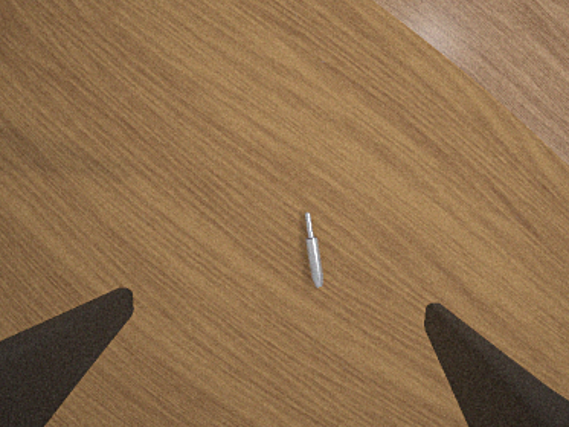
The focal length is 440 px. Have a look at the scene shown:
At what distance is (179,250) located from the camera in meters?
0.312

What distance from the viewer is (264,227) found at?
0.306 meters

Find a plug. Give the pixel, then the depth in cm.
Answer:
(313, 253), 29.7 cm

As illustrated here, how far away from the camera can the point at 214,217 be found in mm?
307

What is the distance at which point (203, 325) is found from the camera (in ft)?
1.047

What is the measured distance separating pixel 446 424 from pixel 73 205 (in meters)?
0.341

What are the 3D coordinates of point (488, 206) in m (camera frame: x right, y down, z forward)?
(0.145, -0.003, 0.292)

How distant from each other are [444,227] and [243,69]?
0.587 feet

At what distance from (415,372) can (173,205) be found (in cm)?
21.9

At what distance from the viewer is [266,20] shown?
286 mm

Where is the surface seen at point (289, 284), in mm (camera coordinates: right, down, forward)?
(3, 50, 310)

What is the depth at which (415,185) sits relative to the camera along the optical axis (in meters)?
0.294

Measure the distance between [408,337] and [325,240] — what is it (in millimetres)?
97

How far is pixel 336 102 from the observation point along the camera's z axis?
290 mm

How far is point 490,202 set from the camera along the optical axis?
0.292m
